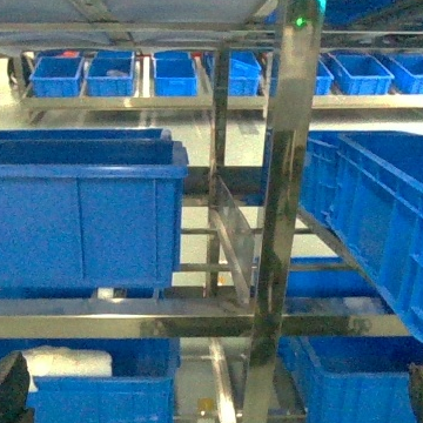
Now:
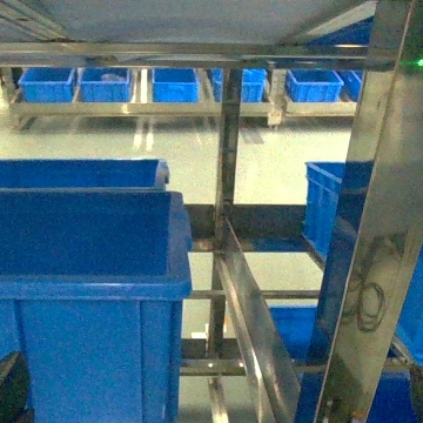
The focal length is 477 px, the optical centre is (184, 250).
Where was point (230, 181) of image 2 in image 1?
[221, 151]
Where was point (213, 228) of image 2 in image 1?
[208, 186]
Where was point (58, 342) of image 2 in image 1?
[102, 211]
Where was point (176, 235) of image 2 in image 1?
[177, 155]
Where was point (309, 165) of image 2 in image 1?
hidden
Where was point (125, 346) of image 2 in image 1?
[145, 213]
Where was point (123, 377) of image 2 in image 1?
[144, 237]
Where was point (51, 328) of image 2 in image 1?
[98, 201]
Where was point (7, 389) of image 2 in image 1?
on the gripper
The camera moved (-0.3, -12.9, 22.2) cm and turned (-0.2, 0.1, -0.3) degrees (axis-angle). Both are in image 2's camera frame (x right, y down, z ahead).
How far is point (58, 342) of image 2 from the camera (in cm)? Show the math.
In image 1: (102, 211)
Lens distortion: small
Corrected for the turn = (102, 211) rotated by (0.2, -0.1, 0.3) degrees = (101, 209)
Shift in y = 209 − 342 = -133 px
Pixels from centre = 209 − 250 = -41 px
Depth = (focal length × move down − pixels from centre × move ahead) / shift = (477 × (-12.9) − (-41) × 22.2) / (-133) = (-6153.3 − (-910.2)) / (-133) = -5243.1 / (-133) = 39.4 cm
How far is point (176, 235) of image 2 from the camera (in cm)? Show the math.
In image 1: (177, 155)
Lens distortion: small
Corrected for the turn = (177, 155) rotated by (0.2, -0.1, 0.3) degrees = (177, 153)
Shift in y = 153 − 235 = -82 px
Pixels from centre = 153 − 250 = -97 px
Depth = (focal length × move down − pixels from centre × move ahead) / shift = (477 × (-12.9) − (-97) × 22.2) / (-82) = (-6153.3 − (-2153.4)) / (-82) = -3999.9 / (-82) = 48.8 cm
